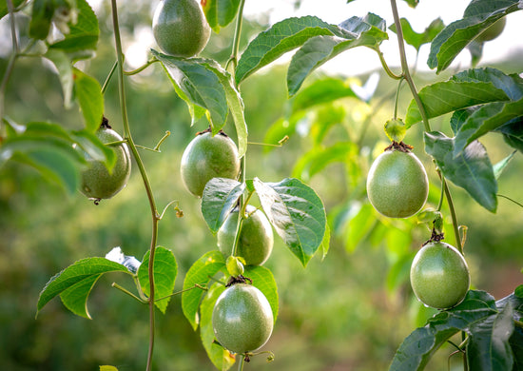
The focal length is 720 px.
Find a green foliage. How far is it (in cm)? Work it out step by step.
Location: (77, 283)
Opposite edges: (37, 308), (114, 262)
Size in pixels = √((114 − 37)² + (308 − 262)²) = 90 px
Real size ≈ 8.8 cm
Distance from the camera = focal length × real size / size in pixels = 720 × 8.8 / 90 = 70.4 cm
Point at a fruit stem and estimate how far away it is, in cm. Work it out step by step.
Location: (397, 98)
Opposite edges: (394, 119), (401, 77)
Size in pixels = √((401 − 394)² + (119 − 77)²) = 43 px
Real size ≈ 3.9 cm
Distance from the camera = focal length × real size / size in pixels = 720 × 3.9 / 43 = 65.3 cm
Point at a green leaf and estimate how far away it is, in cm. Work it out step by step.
Location: (281, 42)
Opposite edges: (236, 68), (337, 26)
Size in pixels = √((337 − 236)² + (68 − 26)²) = 109 px
Real size ≈ 9.8 cm
Distance from the camera = focal length × real size / size in pixels = 720 × 9.8 / 109 = 64.7 cm
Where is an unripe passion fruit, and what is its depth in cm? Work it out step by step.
Location: (101, 173)
Opposite edges: (96, 199), (119, 134)
Size in pixels = √((119 − 96)² + (199 − 134)²) = 69 px
Real size ≈ 6.4 cm
Distance from the camera = focal length × real size / size in pixels = 720 × 6.4 / 69 = 66.8 cm
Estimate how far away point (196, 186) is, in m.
0.727
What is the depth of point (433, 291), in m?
0.651
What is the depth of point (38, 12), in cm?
53.9
